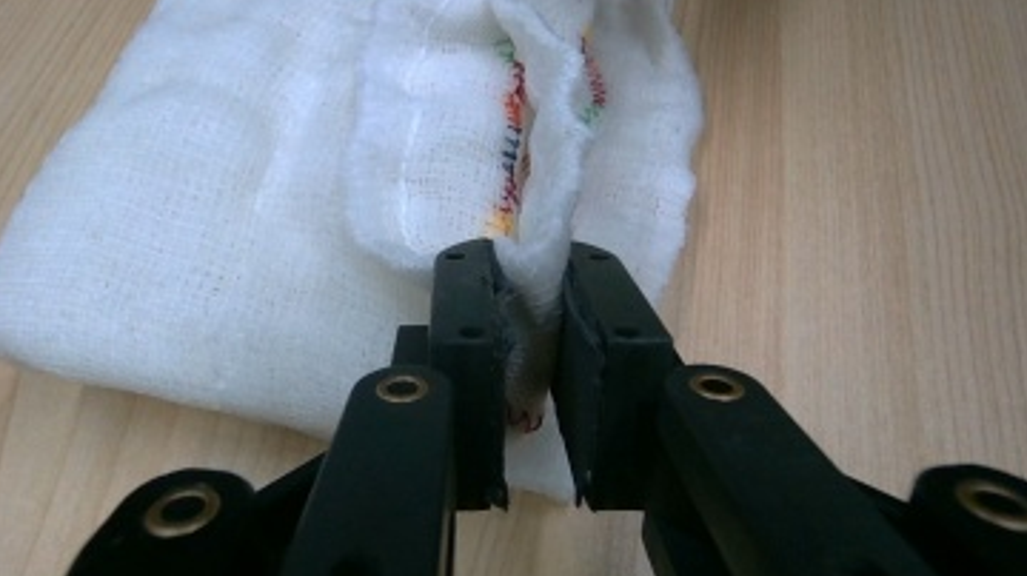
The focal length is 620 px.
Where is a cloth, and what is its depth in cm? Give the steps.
Position in the image: (335, 104)
Edge pixels: (89, 112), (674, 255)
Size in the image = √((674 − 89)² + (255 − 112)²) = 602 px
Real size ≈ 12.9 cm
Depth = focal length × real size / size in the image = 620 × 12.9 / 602 = 13.3 cm
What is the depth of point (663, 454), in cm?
7.6
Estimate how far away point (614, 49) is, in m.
0.163
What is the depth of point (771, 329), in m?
0.136
